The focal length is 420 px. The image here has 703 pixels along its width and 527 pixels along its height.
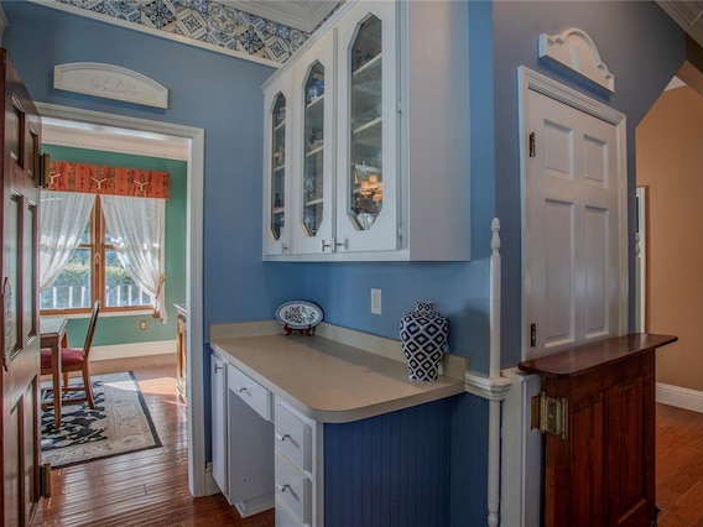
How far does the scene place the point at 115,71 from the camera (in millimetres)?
2158

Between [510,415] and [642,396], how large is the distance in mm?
849

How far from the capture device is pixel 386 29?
1.55 meters

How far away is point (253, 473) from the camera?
2189 mm

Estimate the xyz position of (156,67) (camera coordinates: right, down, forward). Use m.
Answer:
(-1.04, -1.05, 2.27)

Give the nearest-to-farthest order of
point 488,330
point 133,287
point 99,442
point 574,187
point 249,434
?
point 488,330
point 574,187
point 249,434
point 99,442
point 133,287

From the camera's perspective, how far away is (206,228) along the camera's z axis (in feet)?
7.92

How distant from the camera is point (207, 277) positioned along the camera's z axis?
2.42m

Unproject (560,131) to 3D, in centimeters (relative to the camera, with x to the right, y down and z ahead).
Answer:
(86, -54, 171)

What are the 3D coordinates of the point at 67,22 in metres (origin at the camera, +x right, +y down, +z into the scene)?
(-1.37, -1.16, 2.06)

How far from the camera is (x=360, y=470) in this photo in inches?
55.3

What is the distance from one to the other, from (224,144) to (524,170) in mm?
1687

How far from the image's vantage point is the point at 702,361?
3.45m

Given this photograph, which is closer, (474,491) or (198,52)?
(474,491)

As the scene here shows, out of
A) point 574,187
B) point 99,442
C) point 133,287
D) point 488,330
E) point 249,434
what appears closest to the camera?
point 488,330

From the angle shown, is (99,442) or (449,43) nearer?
(449,43)

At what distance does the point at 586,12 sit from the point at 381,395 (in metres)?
1.86

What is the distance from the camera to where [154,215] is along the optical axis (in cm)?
552

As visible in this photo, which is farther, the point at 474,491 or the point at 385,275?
the point at 385,275

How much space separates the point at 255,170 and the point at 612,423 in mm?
2226

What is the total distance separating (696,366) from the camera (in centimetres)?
349

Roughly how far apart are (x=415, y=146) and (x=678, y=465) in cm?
268

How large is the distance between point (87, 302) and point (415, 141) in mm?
5156
